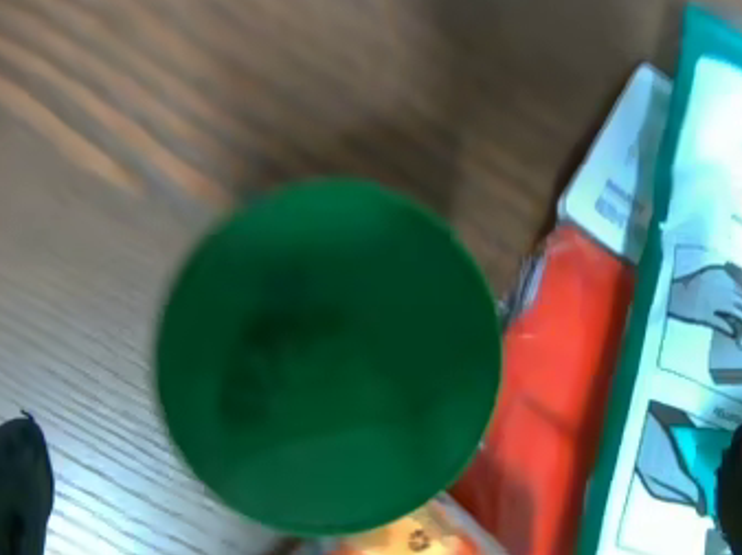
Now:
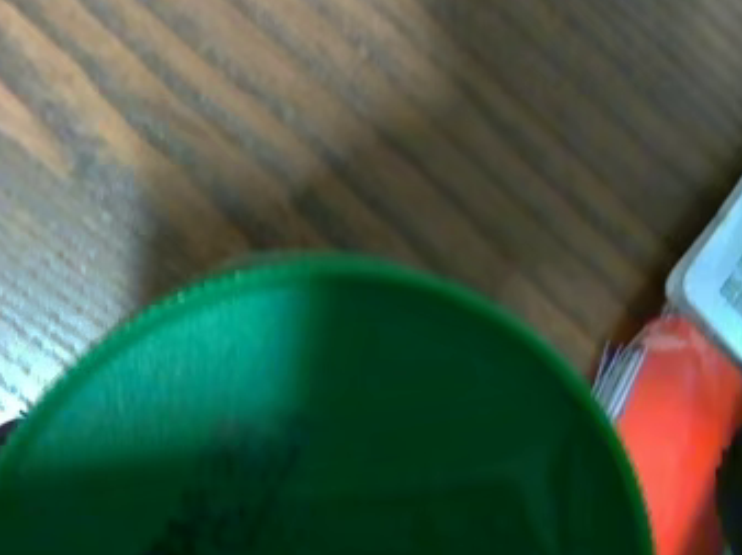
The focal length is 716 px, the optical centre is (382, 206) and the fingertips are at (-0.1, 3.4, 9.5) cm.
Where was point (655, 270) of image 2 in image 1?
[550, 204]
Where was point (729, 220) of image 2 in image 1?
[593, 159]
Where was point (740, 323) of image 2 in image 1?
[612, 227]
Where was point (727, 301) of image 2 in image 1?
[600, 214]
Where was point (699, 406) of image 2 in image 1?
[584, 283]
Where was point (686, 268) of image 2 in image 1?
[567, 195]
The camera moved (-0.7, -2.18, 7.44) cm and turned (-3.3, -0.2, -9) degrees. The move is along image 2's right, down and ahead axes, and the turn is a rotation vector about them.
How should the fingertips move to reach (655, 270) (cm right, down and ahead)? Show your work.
In image 1: (550, 204)
Lens distortion: small
Without the rotation = (550, 204) rotated by (3.3, 0.2, 9) degrees = (554, 189)
Parallax in x = 554 - 655 = -101 px
Pixels from centre = 554 - 382 = 172 px
Depth = (focal length × move right - pixels from centre × move ahead) / parallax = (716 × (-0.7) - 172 × 7.44) / (-101) = (-501.2 - 1279.68) / (-101) = -1780.88 / (-101) = 17.6 cm
Right of the camera = (x - centre x) × depth / focal length = (655 - 382) × 17.6 / 716 = 6.7 cm
Down from the camera = (y - centre y) × depth / focal length = (270 - 206) × 17.6 / 716 = 1.6 cm
From the fingertips = (right, down, depth) - fingertips = (6.7, 1.6, 17.6) - (-0.1, 3.4, 9.5) = (6.8, -1.8, 8.1) cm
Would the fingertips close on that exact spot? no
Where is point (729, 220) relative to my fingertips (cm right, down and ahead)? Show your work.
In image 1: (593, 159)
Lens distortion: small
Without the rotation = (593, 159) rotated by (3.3, 0.2, 9) degrees = (605, 152)
Parallax in x = 605 - 729 = -124 px
Pixels from centre = 605 - 382 = 223 px
Depth = (focal length × move right - pixels from centre × move ahead) / parallax = (716 × (-0.7) - 223 × 7.44) / (-124) = (-501.2 - 1659.12) / (-124) = -2160.32 / (-124) = 17.4 cm
Right of the camera = (x - centre x) × depth / focal length = (729 - 382) × 17.4 / 716 = 8.4 cm
Down from the camera = (y - centre y) × depth / focal length = (220 - 206) × 17.4 / 716 = 0.3 cm
From the fingertips = (right, down, depth) - fingertips = (8.4, 0.3, 17.4) - (-0.1, 3.4, 9.5) = (8.5, -3.1, 7.9) cm
Would the fingertips close on that exact spot? no
